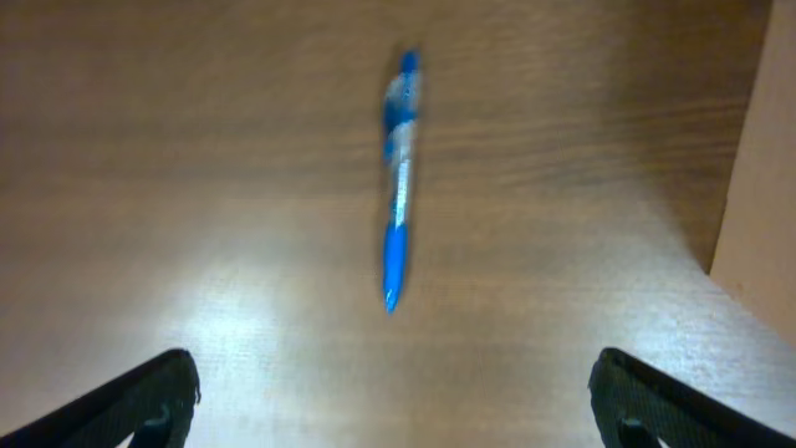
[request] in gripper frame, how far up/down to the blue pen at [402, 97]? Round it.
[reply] 4 centimeters up
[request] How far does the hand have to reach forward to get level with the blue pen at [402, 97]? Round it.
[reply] approx. 14 centimeters
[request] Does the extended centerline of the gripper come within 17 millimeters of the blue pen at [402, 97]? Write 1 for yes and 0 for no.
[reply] 0
